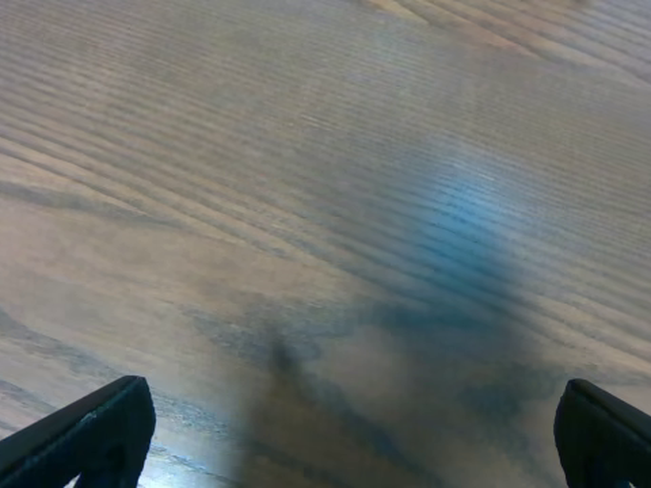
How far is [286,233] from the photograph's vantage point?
208mm

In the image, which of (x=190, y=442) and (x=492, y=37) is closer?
(x=190, y=442)

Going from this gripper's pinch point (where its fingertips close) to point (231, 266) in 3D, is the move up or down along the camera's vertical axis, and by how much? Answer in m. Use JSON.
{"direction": "up", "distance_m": 0.024}

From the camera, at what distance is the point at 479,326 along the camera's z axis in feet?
0.636

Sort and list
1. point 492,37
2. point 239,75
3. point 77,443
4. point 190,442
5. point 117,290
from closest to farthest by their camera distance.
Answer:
point 77,443, point 190,442, point 117,290, point 239,75, point 492,37

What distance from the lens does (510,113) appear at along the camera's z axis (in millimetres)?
248

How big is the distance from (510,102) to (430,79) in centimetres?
4.9

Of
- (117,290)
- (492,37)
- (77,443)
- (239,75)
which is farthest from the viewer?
(492,37)

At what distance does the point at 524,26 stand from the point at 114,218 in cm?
27.2

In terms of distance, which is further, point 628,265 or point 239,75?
point 239,75

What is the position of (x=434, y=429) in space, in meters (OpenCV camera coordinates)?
(0.044, 0.075, 0.175)

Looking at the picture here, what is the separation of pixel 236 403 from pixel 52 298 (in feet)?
0.297

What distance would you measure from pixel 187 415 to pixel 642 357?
199 millimetres

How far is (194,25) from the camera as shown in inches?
10.33

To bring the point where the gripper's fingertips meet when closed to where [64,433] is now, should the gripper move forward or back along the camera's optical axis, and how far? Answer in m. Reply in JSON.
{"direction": "back", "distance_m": 0.024}

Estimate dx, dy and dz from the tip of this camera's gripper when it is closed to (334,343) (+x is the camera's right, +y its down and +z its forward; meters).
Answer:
(-0.001, 0.009, 0.093)

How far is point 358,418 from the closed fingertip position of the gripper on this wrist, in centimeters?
8.9

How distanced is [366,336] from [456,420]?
5.0 centimetres

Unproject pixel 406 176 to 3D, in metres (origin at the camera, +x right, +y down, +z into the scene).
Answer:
(0.042, -0.035, 0.226)

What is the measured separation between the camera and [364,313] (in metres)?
0.194

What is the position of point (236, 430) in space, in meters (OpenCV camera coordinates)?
(-0.034, 0.072, 0.173)

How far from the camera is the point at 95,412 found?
79mm

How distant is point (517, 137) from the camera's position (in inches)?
9.46

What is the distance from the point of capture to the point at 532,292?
7.94 inches

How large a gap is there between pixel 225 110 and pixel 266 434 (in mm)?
162

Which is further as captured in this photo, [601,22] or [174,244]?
[601,22]

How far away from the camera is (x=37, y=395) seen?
0.175 meters
